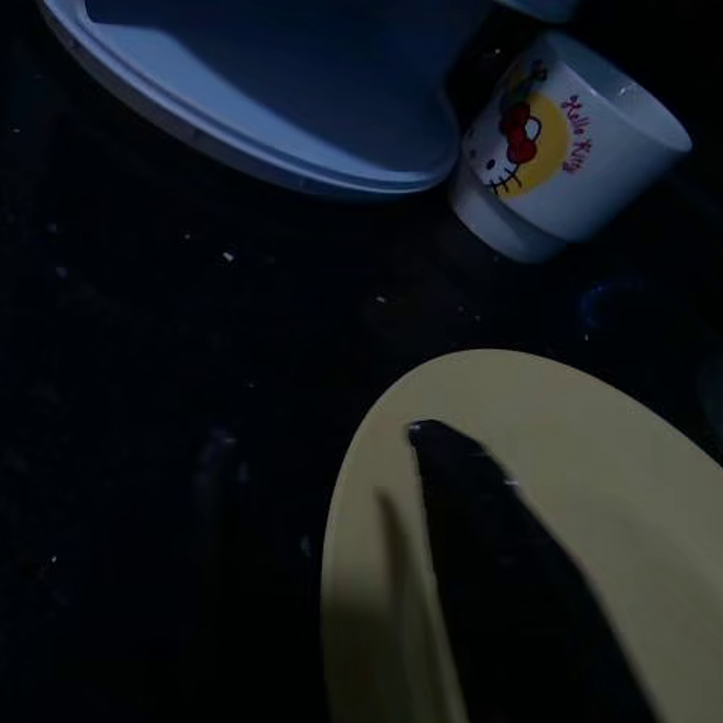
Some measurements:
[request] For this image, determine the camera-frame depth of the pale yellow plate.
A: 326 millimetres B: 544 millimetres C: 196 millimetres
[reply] C: 196 millimetres
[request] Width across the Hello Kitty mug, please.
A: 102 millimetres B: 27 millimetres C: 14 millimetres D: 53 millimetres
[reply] A: 102 millimetres
